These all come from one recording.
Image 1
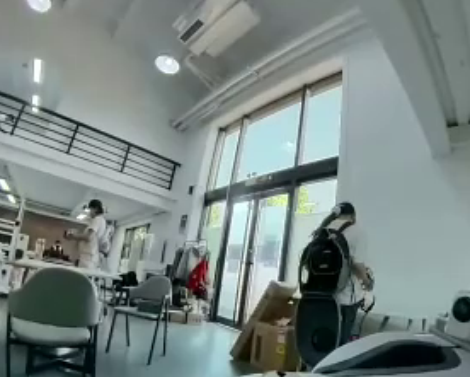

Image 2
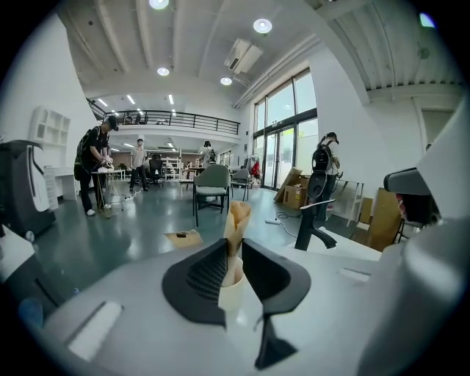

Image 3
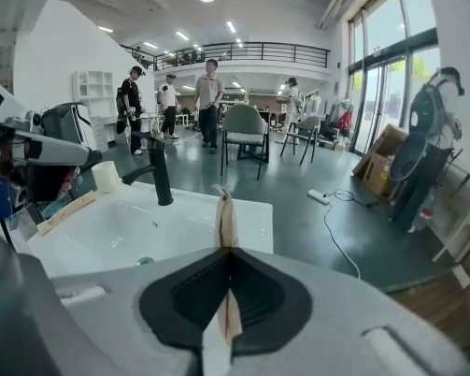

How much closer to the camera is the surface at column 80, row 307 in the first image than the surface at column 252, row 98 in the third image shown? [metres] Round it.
4.4 m
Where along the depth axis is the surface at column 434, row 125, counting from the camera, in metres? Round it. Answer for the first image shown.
around 1.9 m
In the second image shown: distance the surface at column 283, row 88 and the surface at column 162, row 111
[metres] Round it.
around 5.9 m
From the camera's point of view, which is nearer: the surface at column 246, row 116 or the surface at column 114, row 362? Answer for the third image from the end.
the surface at column 114, row 362
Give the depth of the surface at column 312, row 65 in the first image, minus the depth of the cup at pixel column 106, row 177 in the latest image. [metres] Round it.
3.9 m
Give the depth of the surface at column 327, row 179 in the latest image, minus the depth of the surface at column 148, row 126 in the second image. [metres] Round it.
-2.5 m
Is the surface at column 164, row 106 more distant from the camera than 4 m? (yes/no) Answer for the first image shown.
yes
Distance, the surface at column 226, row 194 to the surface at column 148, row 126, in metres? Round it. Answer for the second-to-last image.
around 5.7 m
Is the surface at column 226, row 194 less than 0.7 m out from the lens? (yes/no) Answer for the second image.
no
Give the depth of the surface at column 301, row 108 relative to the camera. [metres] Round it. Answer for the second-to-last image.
around 2.9 m
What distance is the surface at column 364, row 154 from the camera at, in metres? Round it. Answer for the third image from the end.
around 2.9 m
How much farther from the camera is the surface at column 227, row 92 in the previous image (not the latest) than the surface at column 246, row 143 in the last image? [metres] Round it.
3.9 m
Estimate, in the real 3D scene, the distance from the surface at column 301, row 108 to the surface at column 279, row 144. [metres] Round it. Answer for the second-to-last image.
around 1.5 m
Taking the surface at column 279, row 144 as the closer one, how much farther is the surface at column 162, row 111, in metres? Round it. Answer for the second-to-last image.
around 0.6 m
